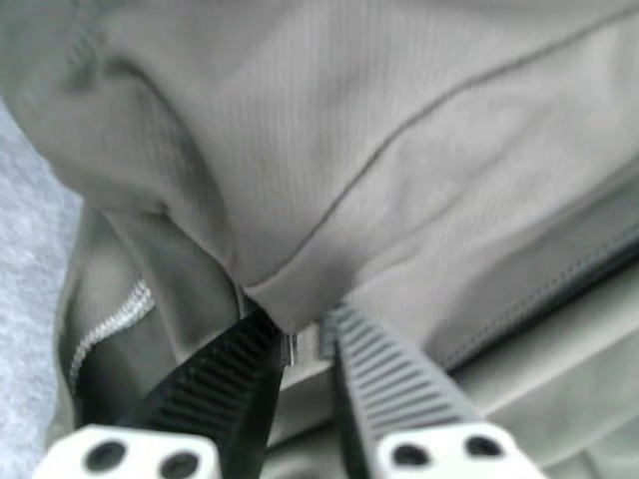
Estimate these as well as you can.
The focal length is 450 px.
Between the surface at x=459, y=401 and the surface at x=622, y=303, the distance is 0.07 m.
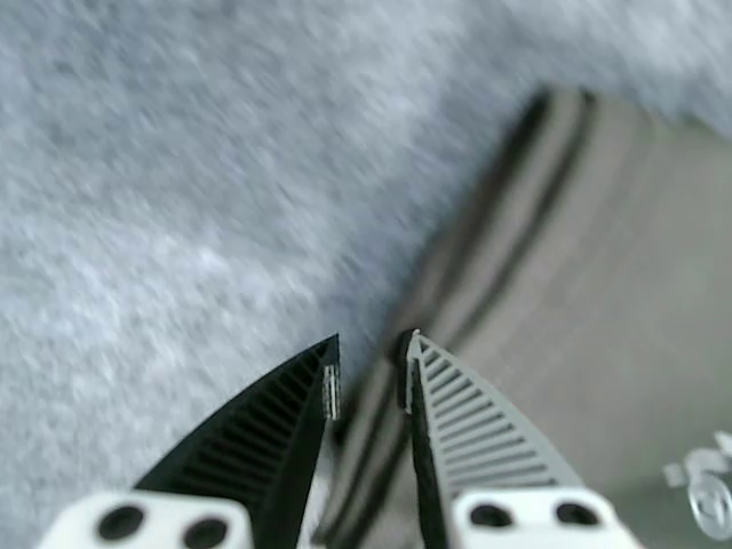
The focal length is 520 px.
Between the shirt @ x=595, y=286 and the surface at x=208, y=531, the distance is 0.11 m.
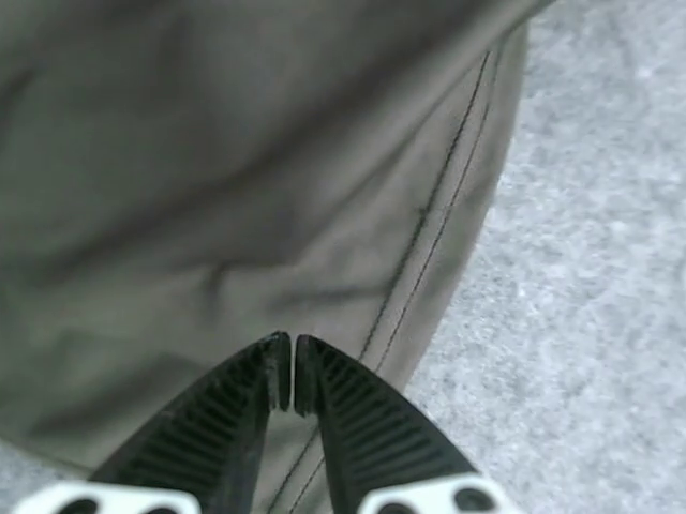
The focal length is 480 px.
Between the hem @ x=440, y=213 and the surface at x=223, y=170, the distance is 0.07 m.
